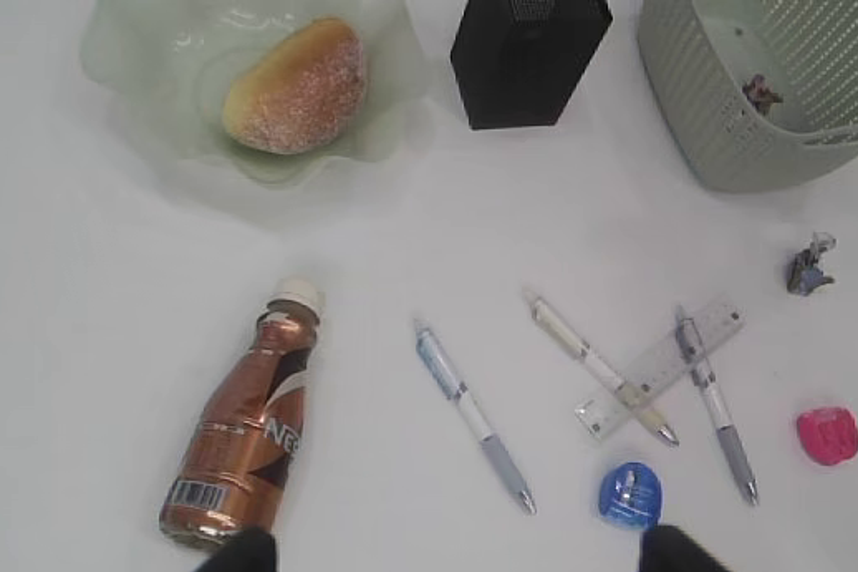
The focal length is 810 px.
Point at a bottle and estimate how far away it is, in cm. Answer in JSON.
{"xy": [227, 489], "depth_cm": 42.1}
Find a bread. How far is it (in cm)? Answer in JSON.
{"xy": [300, 95], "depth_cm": 52.6}
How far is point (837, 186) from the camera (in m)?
0.685
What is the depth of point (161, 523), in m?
0.431
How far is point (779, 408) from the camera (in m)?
0.590
